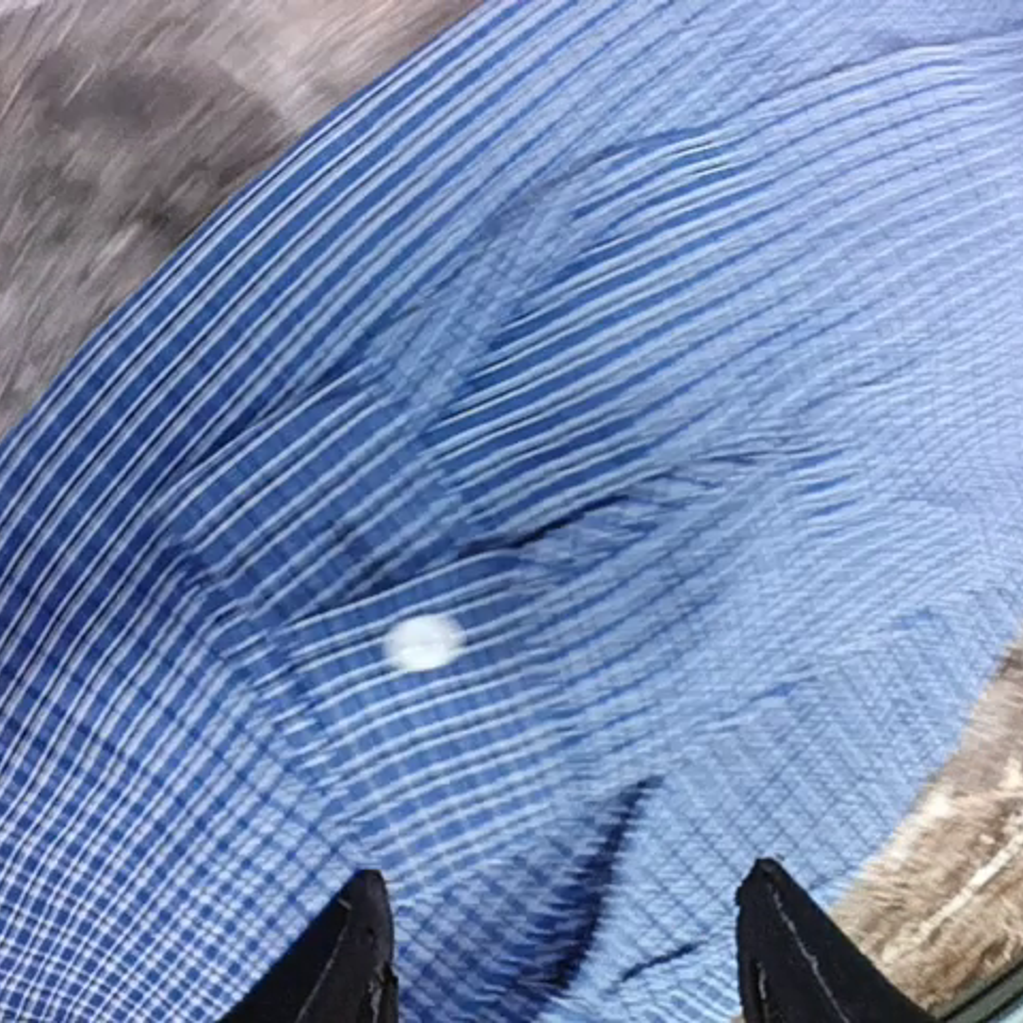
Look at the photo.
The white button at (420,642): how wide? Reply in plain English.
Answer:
The white button at (420,642): about 1.2 cm.
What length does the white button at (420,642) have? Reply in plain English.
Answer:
It's 1.7 cm long.
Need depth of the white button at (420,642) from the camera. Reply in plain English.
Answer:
15.4 cm from the camera.
